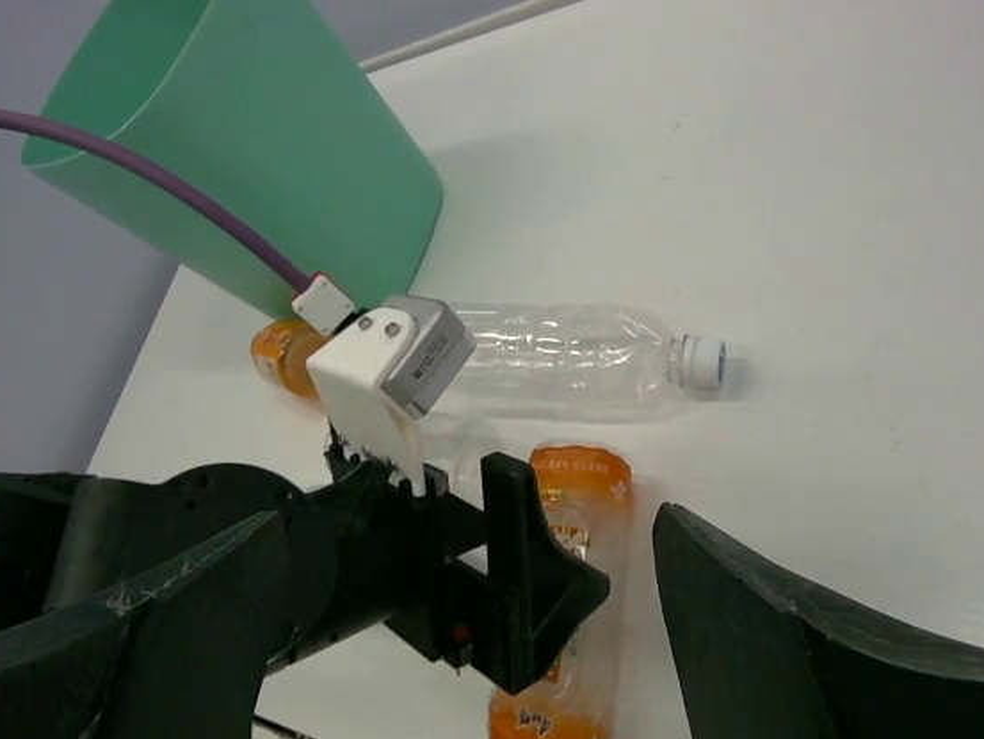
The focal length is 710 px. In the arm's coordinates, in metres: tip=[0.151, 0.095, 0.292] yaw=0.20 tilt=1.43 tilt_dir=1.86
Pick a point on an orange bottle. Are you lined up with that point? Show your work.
Orange bottle: at (548, 730)
Spot straight below the gripper: (769, 707)
Gap right in the image ≈ -0.099 m
Gap up in the image ≈ -0.009 m
Image right, in the arm's axes = (cos(yaw), sin(yaw)) = (cos(0.20), sin(0.20)) = (0.980, 0.199)
Image up, in the arm's axes = (-sin(yaw), cos(yaw)) = (-0.199, 0.980)
Move = gap right × image right + gap up × image up = -0.099 × (0.980, 0.199) + (-0.009) × (-0.199, 0.980) = (-0.095, -0.029) m
Target = tip + move = (0.151, 0.095) + (-0.095, -0.029) = (0.056, 0.066) m
Distance to move = √((-0.095)² + (-0.029)²) = 0.099 m
Lined up (within 0.02 m)? 0.099 ≥ 0.02, so no
